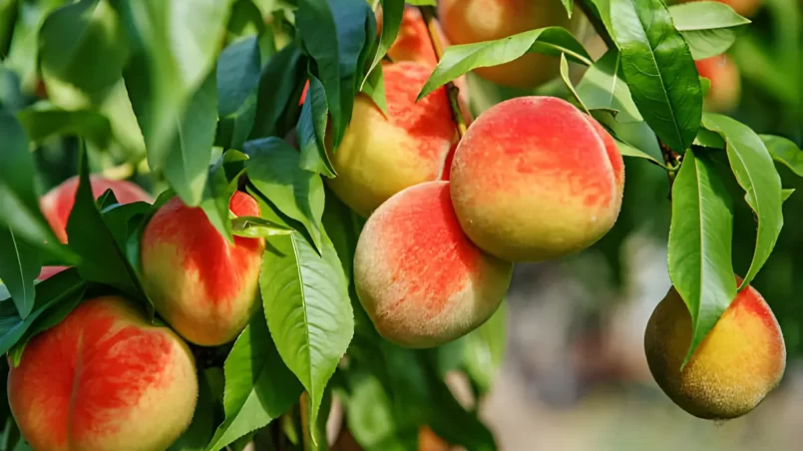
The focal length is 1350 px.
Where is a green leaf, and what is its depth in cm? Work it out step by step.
Location: (700, 243)
Endpoints: (684, 363), (696, 152)
Apparent size = √((696 − 684)² + (363 − 152)²) = 211 px
True size ≈ 8.8 cm
Depth = focal length × true size / apparent size = 1350 × 8.8 / 211 = 56.3 cm
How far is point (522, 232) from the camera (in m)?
0.563
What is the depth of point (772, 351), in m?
0.601
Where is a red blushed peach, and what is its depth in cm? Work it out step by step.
Location: (537, 181)
Endpoints: (453, 187), (622, 173)
Apparent size = √((622 − 453)² + (187 − 173)²) = 170 px
True size ≈ 7.1 cm
Depth = focal length × true size / apparent size = 1350 × 7.1 / 170 = 56.4 cm
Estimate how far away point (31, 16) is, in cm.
69.1
